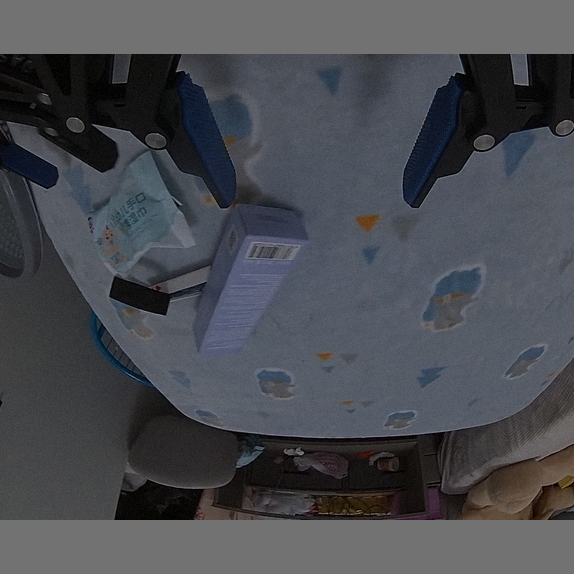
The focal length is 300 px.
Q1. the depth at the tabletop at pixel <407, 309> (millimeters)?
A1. 255

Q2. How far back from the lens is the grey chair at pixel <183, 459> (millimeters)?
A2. 694

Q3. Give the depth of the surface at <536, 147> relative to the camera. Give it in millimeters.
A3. 132

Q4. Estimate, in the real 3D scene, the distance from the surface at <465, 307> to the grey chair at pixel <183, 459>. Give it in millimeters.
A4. 793

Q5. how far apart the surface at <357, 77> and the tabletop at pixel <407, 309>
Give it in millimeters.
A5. 198

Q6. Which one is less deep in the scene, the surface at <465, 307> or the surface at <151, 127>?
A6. surface at <151, 127>

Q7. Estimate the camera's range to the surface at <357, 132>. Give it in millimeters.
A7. 156

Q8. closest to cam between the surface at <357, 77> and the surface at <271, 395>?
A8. surface at <357, 77>

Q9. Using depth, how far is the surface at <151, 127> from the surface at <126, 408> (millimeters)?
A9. 983

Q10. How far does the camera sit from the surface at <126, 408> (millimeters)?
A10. 806

